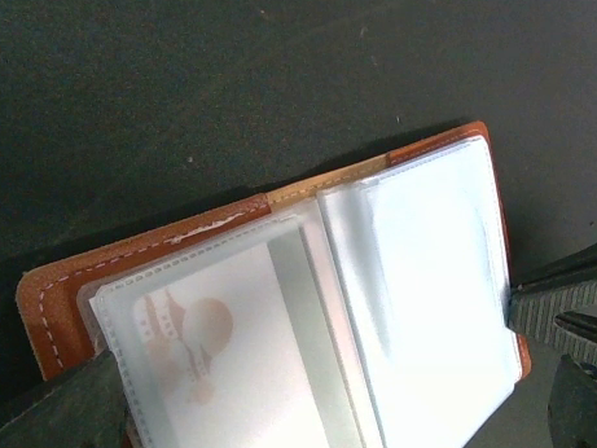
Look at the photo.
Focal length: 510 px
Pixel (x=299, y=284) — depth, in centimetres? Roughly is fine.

~12 cm

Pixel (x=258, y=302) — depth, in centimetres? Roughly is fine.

~12 cm

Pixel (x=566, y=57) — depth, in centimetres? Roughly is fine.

~23 cm

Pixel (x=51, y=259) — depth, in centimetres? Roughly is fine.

~10 cm

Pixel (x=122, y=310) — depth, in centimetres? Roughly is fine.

~10 cm

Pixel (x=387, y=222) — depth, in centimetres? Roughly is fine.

~14 cm

